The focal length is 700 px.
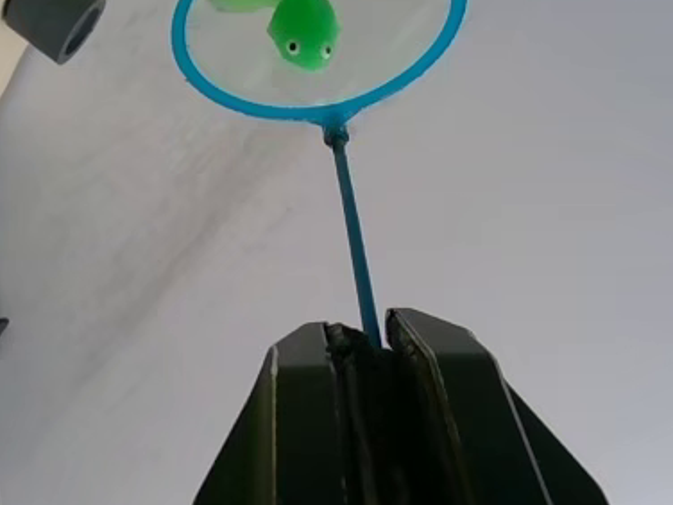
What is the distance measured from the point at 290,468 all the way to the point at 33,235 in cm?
81.0

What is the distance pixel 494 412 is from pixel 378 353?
2.1 cm

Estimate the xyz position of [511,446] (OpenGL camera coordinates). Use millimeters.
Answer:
(16, -18, -65)

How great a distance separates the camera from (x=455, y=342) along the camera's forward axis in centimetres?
7.8

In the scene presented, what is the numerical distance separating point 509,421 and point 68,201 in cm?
77.7

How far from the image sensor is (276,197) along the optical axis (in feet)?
2.451

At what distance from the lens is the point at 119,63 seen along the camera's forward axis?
703mm

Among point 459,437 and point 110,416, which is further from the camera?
point 110,416

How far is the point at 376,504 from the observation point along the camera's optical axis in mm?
66

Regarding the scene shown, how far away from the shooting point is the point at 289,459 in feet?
0.203

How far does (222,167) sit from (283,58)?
564 mm

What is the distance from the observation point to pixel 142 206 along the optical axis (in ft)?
2.519

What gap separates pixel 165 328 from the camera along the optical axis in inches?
32.13

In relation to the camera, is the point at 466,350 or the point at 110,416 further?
the point at 110,416

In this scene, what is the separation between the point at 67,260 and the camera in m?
0.800

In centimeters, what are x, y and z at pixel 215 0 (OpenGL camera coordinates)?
(-3.2, 6.6, -18.8)
